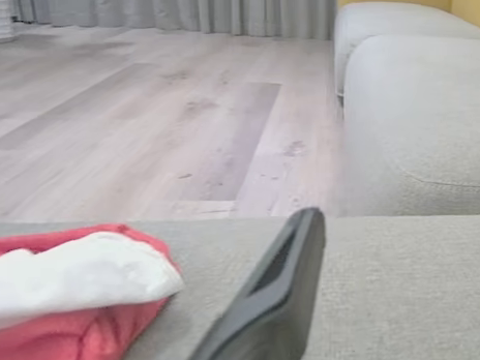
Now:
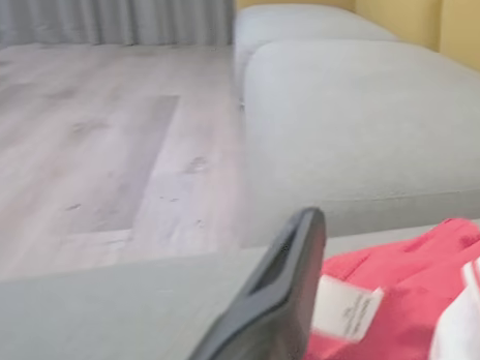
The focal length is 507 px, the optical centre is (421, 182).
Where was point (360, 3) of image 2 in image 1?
[458, 4]
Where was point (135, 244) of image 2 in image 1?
[237, 215]
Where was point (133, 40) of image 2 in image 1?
[241, 31]
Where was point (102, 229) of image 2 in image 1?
[209, 198]
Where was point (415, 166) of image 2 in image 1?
out of view
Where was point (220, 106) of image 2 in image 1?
[318, 95]
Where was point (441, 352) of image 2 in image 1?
out of view
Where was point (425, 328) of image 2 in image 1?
out of view
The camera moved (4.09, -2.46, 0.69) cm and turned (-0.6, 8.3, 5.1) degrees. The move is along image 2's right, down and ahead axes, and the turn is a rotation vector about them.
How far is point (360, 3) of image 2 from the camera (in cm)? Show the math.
Same point in image 1: (458, 4)
Lens distortion: small
With the camera's turn undone = (458, 4) rotated by (0.6, -8.3, -5.1) degrees = (368, -2)
Disparity in x = 368 - 360 = 8 px, too small to triangulate
Estimated depth ≈ 256.2 cm
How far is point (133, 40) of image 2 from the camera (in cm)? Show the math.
Same point in image 1: (241, 31)
Lens distortion: small
With the camera's turn undone = (241, 31) rotated by (0.6, -8.3, -5.1) degrees = (138, 36)
Disparity in x = 138 - 133 = 5 px, too small to triangulate
Estimated depth ≈ 321.3 cm
